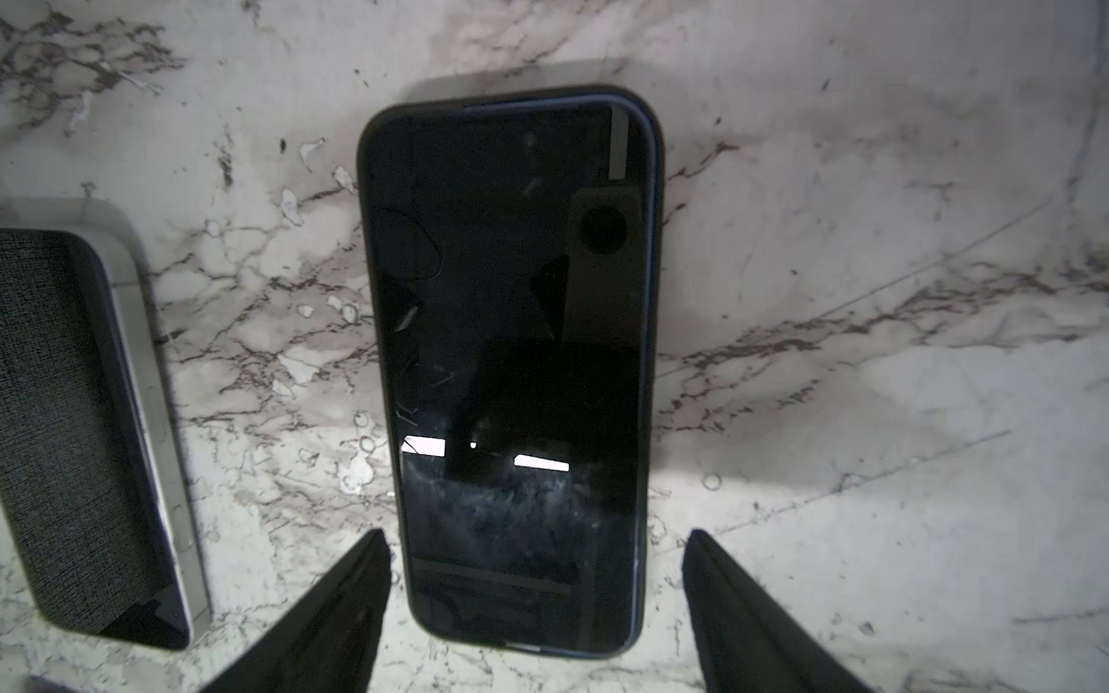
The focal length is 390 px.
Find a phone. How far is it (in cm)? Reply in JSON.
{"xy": [510, 191], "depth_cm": 9.5}
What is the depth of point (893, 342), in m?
0.100
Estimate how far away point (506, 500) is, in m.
0.116
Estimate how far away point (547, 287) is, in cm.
9.9
